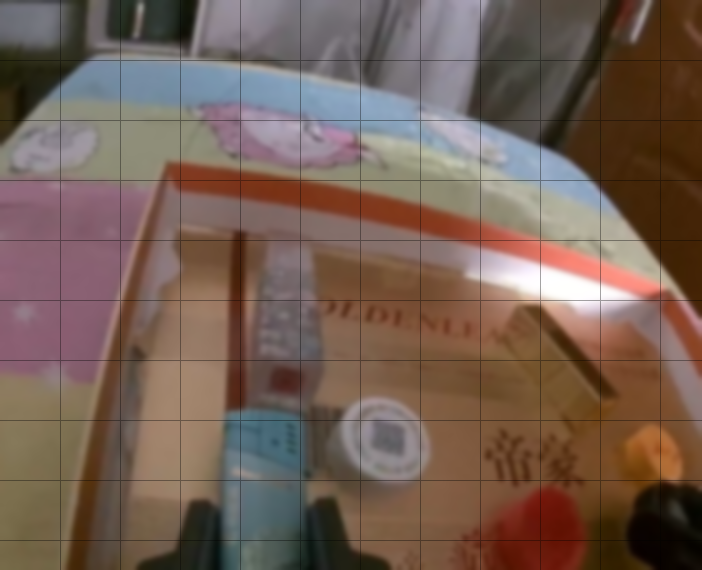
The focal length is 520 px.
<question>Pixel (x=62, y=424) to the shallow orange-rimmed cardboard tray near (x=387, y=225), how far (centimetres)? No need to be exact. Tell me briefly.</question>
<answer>Estimated: 16 centimetres.</answer>
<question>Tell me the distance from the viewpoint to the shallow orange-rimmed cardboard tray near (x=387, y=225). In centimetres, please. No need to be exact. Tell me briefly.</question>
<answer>Depth: 24 centimetres.</answer>
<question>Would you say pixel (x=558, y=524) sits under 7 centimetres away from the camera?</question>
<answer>Nope</answer>
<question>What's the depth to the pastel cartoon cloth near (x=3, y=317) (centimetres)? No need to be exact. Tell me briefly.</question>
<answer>Roughly 15 centimetres from the viewpoint.</answer>
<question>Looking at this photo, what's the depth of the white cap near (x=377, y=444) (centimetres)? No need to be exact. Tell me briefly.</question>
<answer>14 centimetres from the camera.</answer>
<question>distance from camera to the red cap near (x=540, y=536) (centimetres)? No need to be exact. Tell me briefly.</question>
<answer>That's 14 centimetres.</answer>
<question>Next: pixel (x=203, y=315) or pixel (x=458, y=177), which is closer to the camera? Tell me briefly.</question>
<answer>Pixel (x=203, y=315), I think.</answer>
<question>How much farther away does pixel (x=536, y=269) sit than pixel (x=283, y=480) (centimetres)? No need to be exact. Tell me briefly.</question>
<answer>Pixel (x=536, y=269) sits 14 centimetres further back.</answer>
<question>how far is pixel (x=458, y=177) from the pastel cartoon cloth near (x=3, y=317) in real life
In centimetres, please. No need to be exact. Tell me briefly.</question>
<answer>About 32 centimetres, straight-line.</answer>
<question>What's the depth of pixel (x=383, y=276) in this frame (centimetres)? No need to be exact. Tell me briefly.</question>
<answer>It's 23 centimetres away.</answer>
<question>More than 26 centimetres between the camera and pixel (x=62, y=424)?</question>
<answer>Nope</answer>
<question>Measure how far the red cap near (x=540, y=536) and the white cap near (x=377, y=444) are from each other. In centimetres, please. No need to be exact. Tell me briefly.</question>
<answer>It comes to 6 centimetres.</answer>
